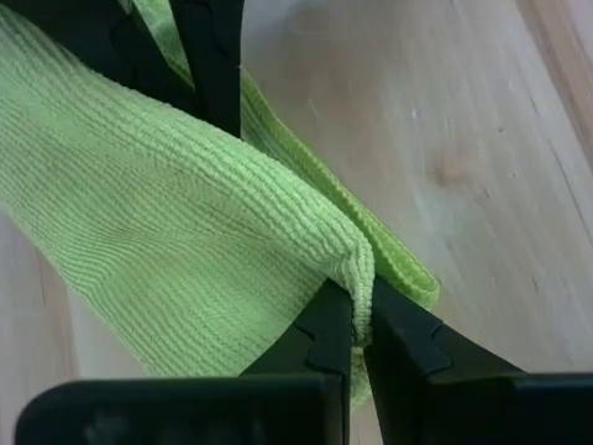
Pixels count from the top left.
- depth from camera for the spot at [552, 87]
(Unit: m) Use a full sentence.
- In this image, the depth of the spot at [552, 87] is roughly 0.100 metres.
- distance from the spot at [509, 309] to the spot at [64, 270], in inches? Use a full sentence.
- The real-world distance between the spot at [509, 309] and the spot at [64, 270] is approximately 5.2 inches.
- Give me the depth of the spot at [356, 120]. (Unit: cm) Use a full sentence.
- The spot at [356, 120] sits 12.0 centimetres from the camera.
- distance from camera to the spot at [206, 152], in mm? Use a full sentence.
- Seen from the camera, the spot at [206, 152] lies at a depth of 103 millimetres.
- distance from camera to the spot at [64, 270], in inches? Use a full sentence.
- In camera coordinates, the spot at [64, 270] has a depth of 5.2 inches.
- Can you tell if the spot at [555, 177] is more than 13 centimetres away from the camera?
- No.
